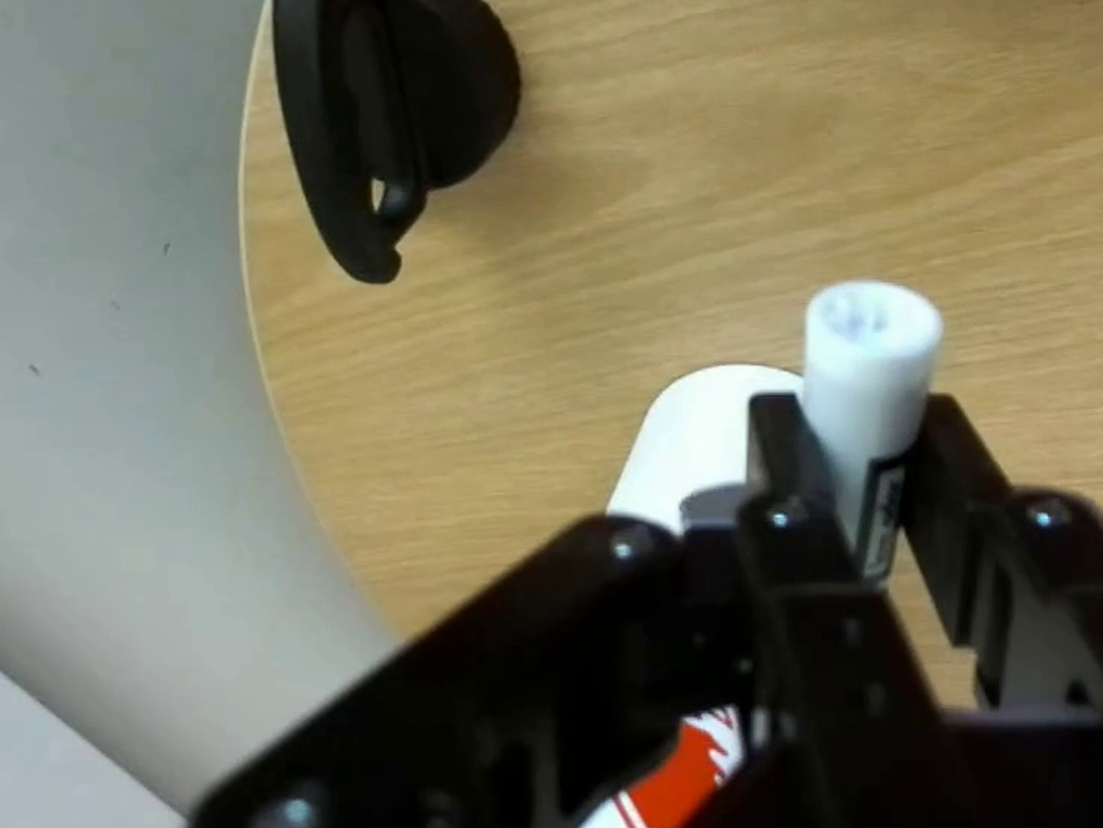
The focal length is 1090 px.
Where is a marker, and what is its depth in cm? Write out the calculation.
Position in the image: (871, 327)
Edges: (805, 416), (912, 440)
Size in pixels = √((912 - 805)² + (440 - 416)²) = 110 px
Real size ≈ 1.5 cm
Distance from the camera = focal length × real size / size in pixels = 1090 × 1.5 / 110 = 14.9 cm
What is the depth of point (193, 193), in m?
0.558
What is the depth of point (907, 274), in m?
0.342
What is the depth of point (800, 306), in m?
0.361
